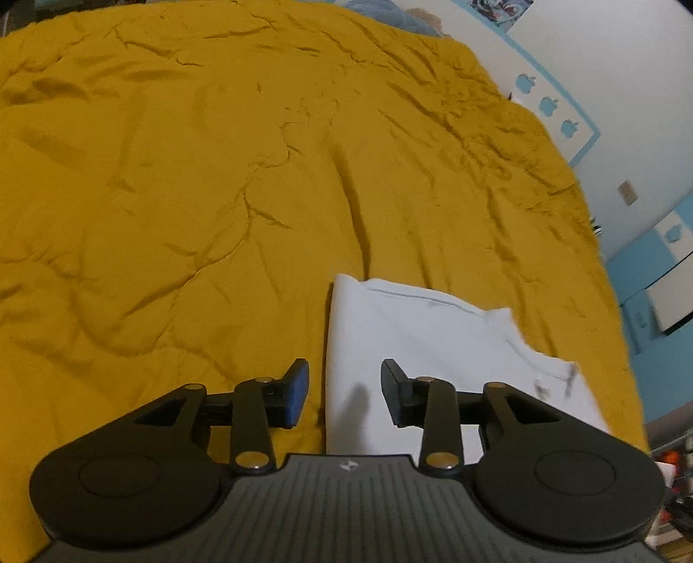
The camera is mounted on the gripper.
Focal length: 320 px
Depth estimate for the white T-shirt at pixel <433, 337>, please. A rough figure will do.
The depth is 0.25 metres.
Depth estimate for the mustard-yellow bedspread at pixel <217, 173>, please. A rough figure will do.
The depth is 0.23 metres.
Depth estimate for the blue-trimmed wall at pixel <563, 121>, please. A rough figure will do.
The depth is 1.24 metres.
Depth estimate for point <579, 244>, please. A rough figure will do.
The depth is 0.83 metres.
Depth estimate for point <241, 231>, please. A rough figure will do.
The depth is 0.21 metres.
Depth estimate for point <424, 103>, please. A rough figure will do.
The depth is 0.72 metres.
